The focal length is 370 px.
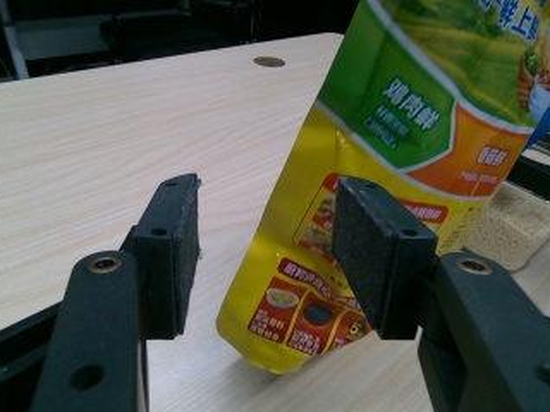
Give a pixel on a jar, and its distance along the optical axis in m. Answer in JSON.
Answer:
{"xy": [531, 210], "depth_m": 0.253}

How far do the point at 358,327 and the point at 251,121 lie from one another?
0.300m

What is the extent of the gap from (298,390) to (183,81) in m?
0.408

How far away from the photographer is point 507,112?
0.133 metres

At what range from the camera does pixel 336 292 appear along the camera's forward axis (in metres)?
0.152

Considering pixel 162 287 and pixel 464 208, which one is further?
pixel 464 208

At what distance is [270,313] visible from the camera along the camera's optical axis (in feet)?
0.505

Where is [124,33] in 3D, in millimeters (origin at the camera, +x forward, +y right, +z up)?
(1225, -512, 589)

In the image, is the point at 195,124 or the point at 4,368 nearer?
the point at 4,368

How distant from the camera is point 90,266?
69mm

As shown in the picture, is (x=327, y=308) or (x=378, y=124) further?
(x=327, y=308)

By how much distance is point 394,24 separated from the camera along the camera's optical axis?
0.111 meters

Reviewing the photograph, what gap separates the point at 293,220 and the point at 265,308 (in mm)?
42

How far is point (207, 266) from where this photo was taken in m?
0.246

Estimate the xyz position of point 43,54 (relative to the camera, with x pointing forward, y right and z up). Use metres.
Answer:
(1.413, -0.928, 0.612)

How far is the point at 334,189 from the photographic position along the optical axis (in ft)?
0.414

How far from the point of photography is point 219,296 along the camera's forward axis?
23.0 centimetres

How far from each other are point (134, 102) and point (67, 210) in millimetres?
193
